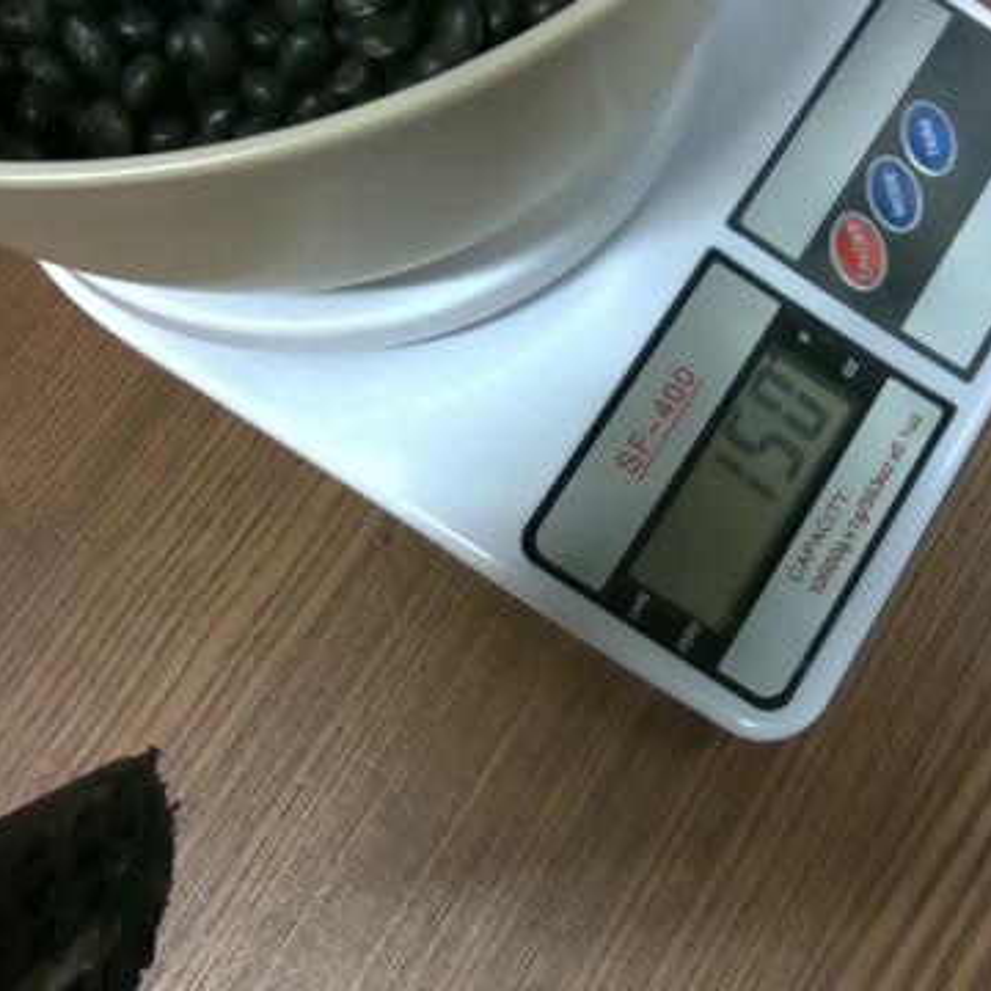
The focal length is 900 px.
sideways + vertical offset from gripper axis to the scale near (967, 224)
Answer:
right 0.071 meters, then up 0.044 meters
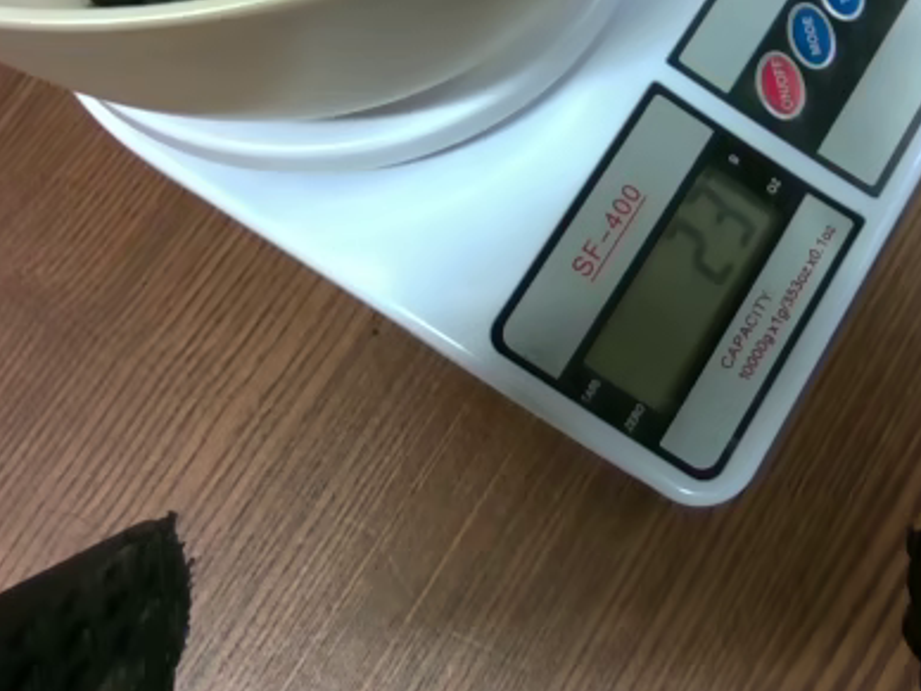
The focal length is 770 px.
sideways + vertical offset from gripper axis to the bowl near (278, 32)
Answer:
left 0.032 meters, then up 0.061 meters
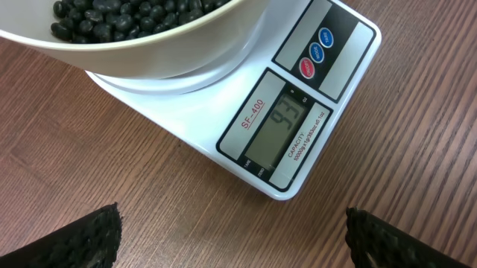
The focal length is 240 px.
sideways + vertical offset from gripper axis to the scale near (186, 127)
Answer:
left 0.034 meters, then up 0.006 meters
